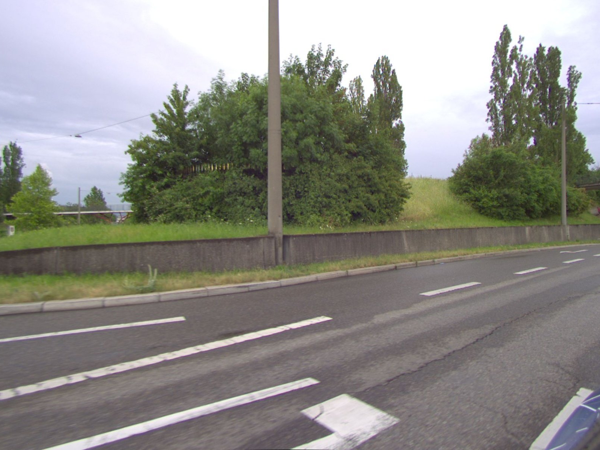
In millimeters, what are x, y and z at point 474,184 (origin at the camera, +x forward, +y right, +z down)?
(27430, 12768, -2878)

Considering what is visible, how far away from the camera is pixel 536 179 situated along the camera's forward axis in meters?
27.6

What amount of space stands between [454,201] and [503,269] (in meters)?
14.1

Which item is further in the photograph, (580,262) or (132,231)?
(580,262)

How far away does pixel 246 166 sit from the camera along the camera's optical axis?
16.5 meters

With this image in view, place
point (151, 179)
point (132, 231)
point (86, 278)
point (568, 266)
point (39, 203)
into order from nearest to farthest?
point (86, 278) → point (132, 231) → point (568, 266) → point (151, 179) → point (39, 203)

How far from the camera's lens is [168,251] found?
9467 mm

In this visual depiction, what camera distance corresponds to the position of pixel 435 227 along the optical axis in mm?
18337

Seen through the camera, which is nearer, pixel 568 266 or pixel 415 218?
pixel 568 266

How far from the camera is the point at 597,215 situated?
4165 centimetres

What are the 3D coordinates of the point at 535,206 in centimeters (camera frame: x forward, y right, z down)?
(2950, 1842, -137)

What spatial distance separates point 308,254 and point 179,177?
9786mm

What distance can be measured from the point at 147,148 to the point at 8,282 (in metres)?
11.1

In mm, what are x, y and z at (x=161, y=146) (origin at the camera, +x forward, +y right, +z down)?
(17418, -6553, -3560)

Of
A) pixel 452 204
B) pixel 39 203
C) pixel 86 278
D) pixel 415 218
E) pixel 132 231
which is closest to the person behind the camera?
pixel 86 278

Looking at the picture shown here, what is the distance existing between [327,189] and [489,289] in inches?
315

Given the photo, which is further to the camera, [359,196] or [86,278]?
[359,196]

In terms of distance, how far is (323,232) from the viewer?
12669 millimetres

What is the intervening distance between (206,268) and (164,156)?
9441 millimetres

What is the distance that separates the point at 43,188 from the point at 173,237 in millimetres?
63255

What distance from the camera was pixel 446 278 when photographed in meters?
10.7

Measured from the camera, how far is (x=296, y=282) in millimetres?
9731

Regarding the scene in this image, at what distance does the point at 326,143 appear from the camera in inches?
656
